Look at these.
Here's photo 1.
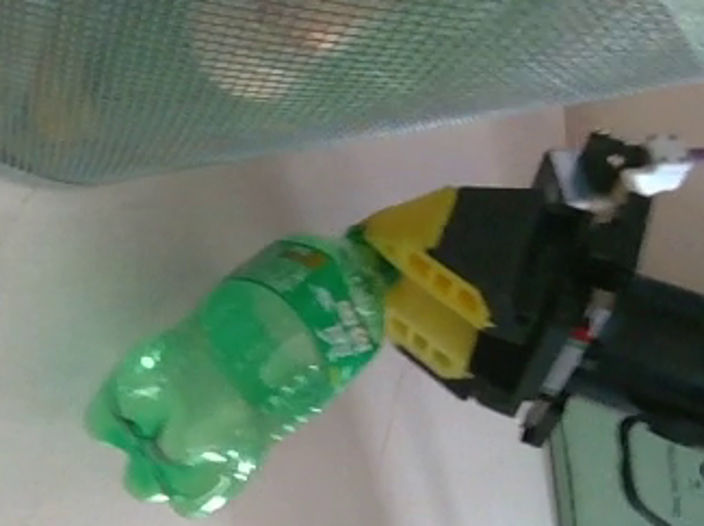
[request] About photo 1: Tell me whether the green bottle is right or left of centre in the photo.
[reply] Left
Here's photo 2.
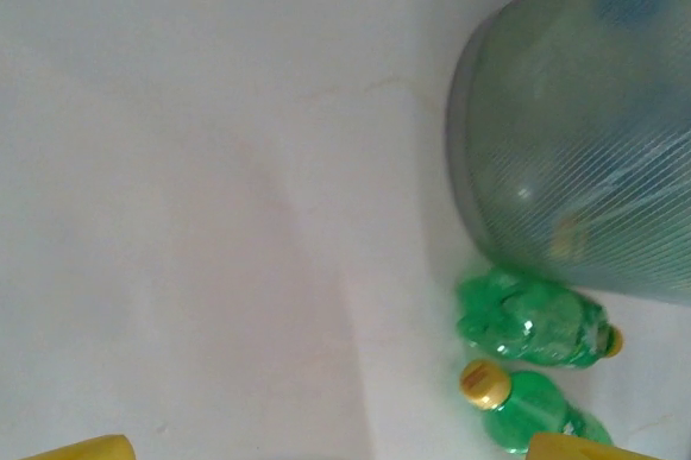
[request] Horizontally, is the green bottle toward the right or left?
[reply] Right
